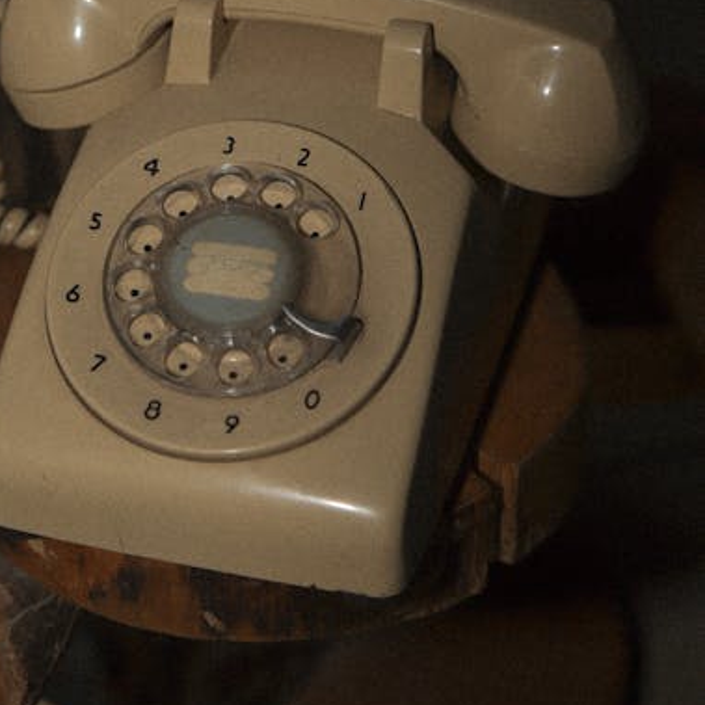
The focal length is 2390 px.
From the viewpoint of this photo, the rotary telephone is seventy-three centimetres away.
The 3D distance between the dial number ring at (229, 352) and the rotary telephone at (279, 239) comes to four centimetres.
The z-distance from the camera to the dial number ring is seventy-one centimetres.
Point (73, 426) lies at a distance from point (538, 382) of about seventeen centimetres.
Seen from the camera, point (538, 382) lies at a depth of seventy-eight centimetres.
The camera depth at point (73, 426) is seventy centimetres.
Going straight from point (544, 320) to point (194, 376) covers fifteen centimetres.
